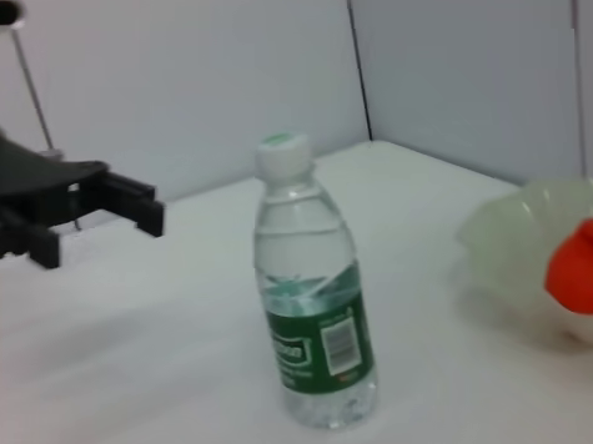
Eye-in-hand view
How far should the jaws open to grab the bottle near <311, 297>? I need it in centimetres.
5.9 cm

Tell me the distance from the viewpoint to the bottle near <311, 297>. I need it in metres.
0.421 m

